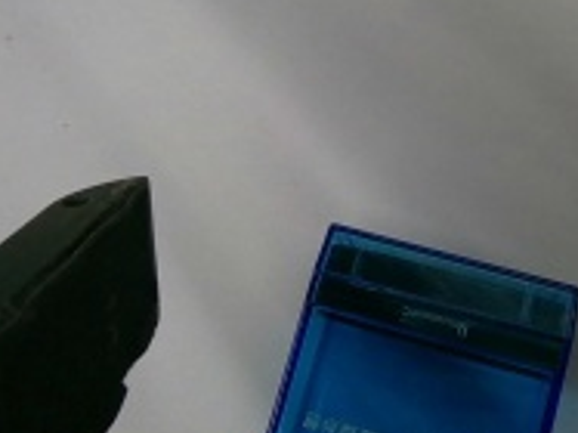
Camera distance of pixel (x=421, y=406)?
12.1 cm

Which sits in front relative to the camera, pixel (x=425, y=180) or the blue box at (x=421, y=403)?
the blue box at (x=421, y=403)

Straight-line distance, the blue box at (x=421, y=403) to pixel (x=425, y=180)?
5.5 cm

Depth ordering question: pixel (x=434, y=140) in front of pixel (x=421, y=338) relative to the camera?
no

